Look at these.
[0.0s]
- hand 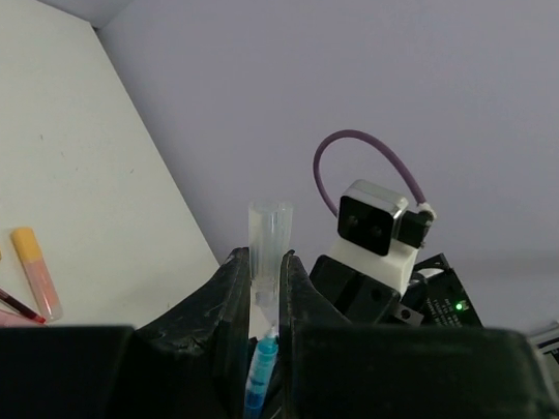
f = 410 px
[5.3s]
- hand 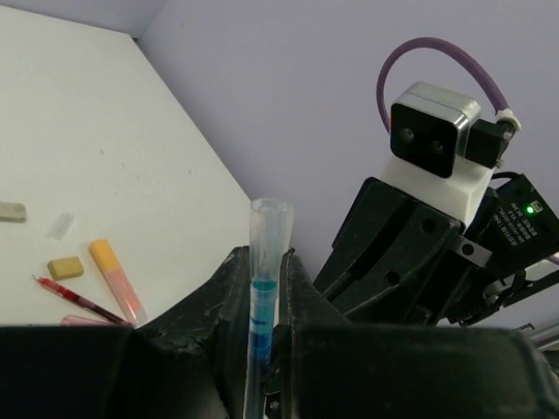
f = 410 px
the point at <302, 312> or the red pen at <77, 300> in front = the point at <302, 312>
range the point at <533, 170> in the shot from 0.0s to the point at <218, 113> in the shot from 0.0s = 0.611 metres
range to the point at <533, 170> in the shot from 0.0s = 0.703 metres
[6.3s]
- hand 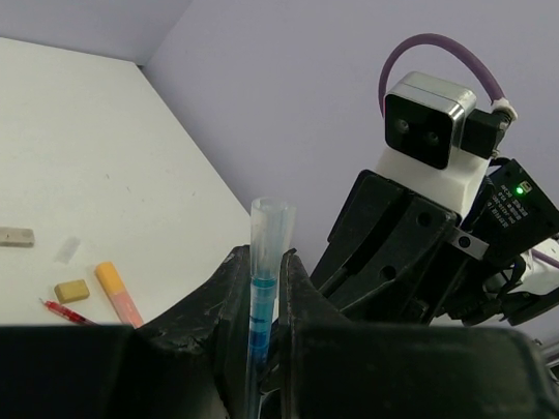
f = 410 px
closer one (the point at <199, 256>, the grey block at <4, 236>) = the grey block at <4, 236>
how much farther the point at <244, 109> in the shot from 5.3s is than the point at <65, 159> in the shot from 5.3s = 0.311 metres
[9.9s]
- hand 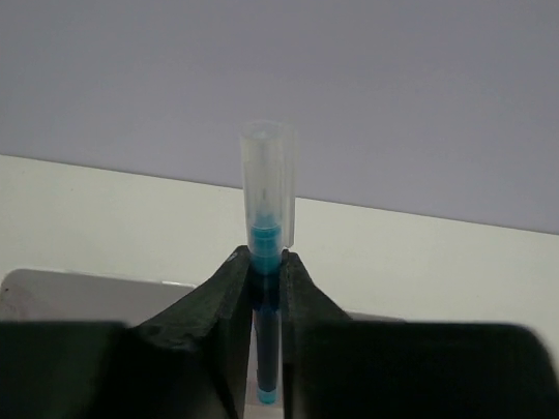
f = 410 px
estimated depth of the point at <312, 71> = 0.331 metres
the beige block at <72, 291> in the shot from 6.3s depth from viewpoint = 0.468 metres
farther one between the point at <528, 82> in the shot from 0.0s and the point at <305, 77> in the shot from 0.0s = the point at <305, 77> in the shot from 0.0s
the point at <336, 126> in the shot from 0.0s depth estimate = 0.801 metres
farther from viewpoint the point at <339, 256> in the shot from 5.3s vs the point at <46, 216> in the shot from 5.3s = the point at <46, 216> in the shot from 5.3s
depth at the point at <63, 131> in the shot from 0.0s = 0.646 metres
